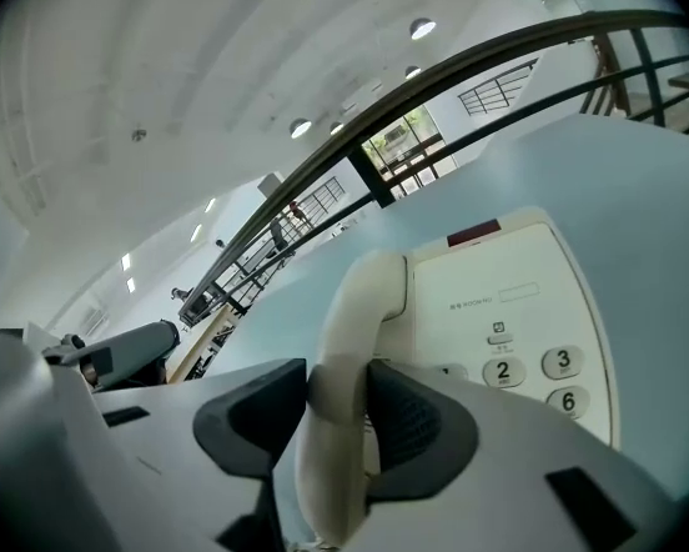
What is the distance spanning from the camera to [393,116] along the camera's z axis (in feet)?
1.46

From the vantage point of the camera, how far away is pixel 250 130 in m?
4.02

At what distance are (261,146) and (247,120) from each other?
0.96 m

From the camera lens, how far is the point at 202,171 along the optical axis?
10.643 ft

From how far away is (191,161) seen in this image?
294.3 cm

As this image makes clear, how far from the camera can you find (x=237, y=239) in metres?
0.91

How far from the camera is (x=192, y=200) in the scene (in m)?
3.15

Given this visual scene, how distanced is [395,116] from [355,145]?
0.504ft

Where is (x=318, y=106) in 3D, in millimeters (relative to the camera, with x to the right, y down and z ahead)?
(-815, -5492, 4785)

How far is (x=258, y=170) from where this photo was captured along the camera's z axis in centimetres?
472.1

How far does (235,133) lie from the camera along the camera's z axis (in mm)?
3712

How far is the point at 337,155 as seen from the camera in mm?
562

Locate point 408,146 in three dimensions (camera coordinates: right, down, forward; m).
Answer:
(2.750, -5.430, 6.748)

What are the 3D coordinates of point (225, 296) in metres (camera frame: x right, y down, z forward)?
(-0.971, 0.177, 1.384)

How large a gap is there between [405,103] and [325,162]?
321 millimetres
